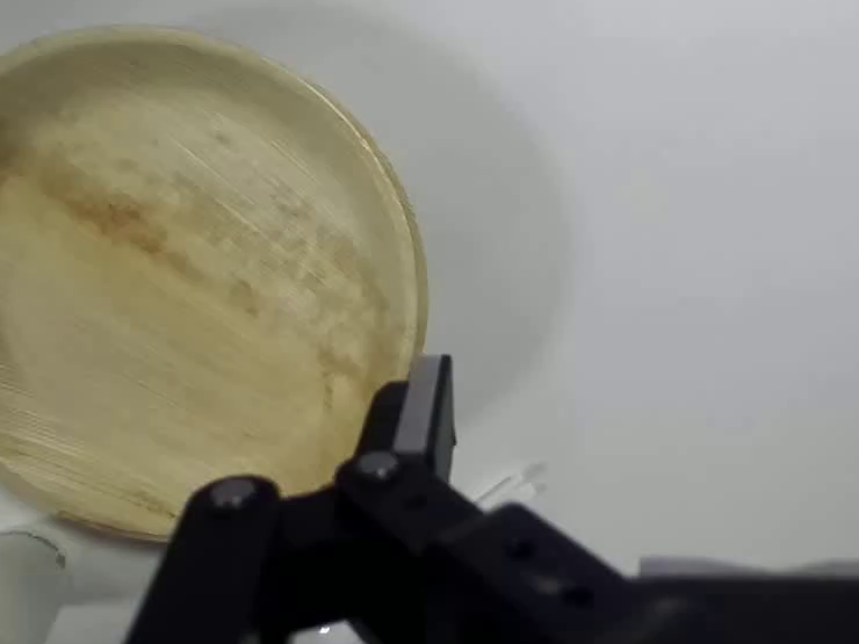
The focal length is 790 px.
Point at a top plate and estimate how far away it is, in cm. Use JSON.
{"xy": [156, 272], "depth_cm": 40.0}
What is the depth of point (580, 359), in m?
0.459
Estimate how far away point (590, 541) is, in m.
0.489
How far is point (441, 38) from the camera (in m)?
0.408
